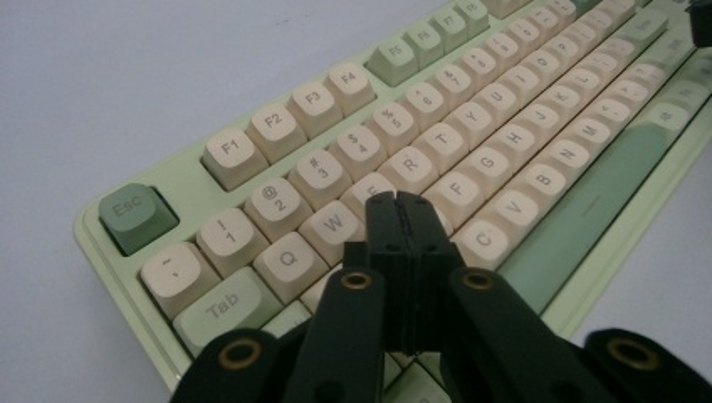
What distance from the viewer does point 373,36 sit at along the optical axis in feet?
0.772

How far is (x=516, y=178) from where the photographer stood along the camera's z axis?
0.142 meters

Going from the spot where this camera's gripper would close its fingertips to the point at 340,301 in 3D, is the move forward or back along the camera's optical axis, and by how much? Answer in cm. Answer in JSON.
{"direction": "back", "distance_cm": 5.1}

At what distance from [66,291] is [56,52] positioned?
163 millimetres

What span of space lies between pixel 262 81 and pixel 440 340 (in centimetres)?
18.1

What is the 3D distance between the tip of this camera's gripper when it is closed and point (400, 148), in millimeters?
43

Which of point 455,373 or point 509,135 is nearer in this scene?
point 455,373

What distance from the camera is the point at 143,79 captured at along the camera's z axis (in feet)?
0.679

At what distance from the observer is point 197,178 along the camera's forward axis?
134 mm

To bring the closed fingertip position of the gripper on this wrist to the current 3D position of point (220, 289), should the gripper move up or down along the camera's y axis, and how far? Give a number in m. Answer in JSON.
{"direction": "down", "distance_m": 0.019}

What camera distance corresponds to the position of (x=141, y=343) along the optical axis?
0.105 meters

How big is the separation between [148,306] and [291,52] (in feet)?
0.557

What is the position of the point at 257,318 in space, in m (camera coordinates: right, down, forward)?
(-0.029, 0.034, 0.107)

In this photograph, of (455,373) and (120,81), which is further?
(120,81)

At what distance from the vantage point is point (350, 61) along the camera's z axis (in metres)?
0.169

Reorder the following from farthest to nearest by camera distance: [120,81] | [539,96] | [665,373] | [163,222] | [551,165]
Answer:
[120,81] → [539,96] → [551,165] → [163,222] → [665,373]

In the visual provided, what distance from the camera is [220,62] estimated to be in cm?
21.7

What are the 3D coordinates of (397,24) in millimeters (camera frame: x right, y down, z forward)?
(27, -119, 243)

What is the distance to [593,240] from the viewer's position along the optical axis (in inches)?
4.98

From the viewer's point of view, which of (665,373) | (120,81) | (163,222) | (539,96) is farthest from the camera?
(120,81)

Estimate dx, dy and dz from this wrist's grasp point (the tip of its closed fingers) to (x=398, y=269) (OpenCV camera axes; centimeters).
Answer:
(-0.1, 0.6, -4.0)

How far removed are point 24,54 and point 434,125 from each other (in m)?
0.246

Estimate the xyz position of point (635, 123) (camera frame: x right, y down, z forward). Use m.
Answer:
(0.125, -0.035, 0.161)

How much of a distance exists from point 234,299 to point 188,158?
61mm

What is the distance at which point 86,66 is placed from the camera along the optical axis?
0.697 ft

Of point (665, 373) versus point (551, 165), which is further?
point (551, 165)

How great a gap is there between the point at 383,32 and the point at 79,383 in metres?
0.235
